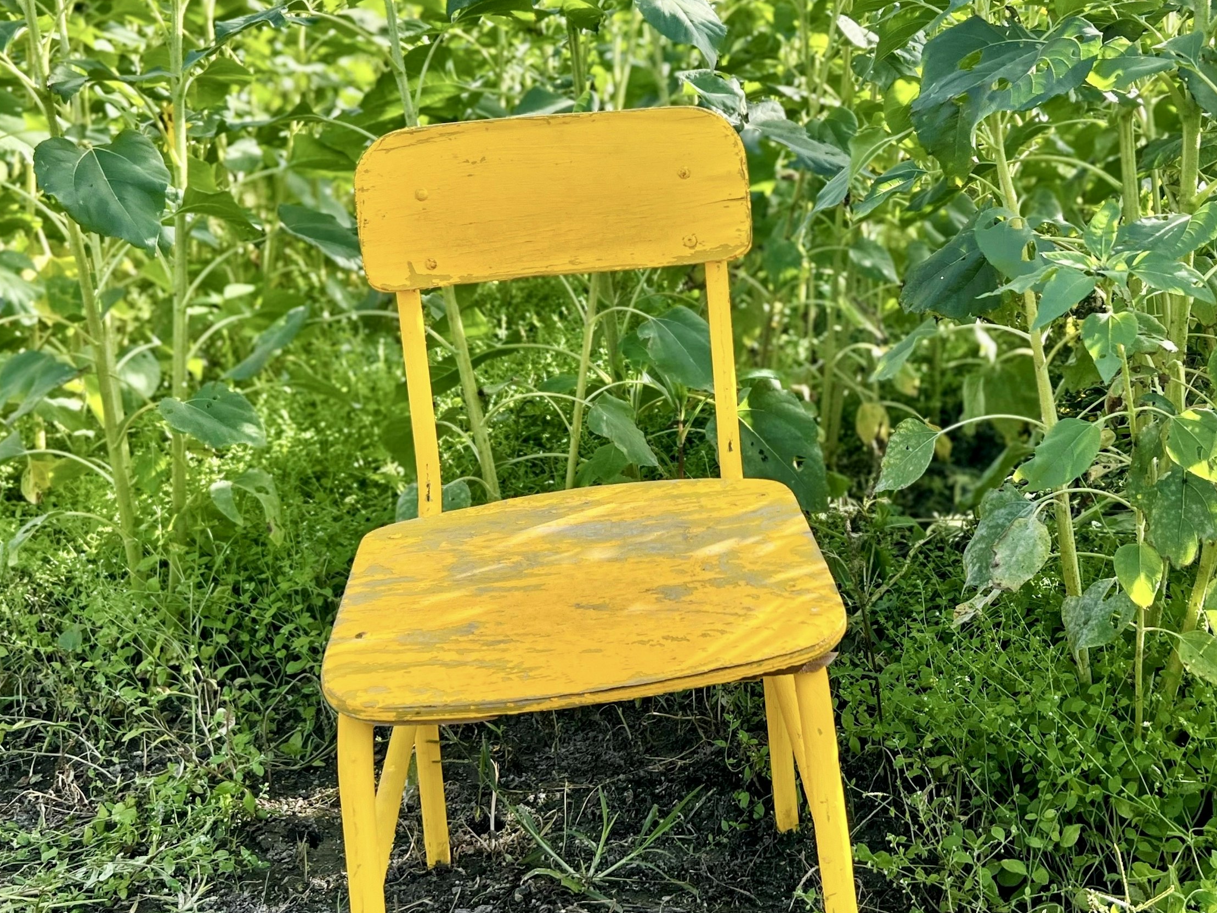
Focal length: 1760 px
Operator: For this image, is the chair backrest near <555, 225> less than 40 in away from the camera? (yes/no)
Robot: No.
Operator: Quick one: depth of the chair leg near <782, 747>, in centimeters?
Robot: Approximately 168.1 cm.
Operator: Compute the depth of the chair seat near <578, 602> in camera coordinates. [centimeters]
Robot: Approximately 134.5 cm.
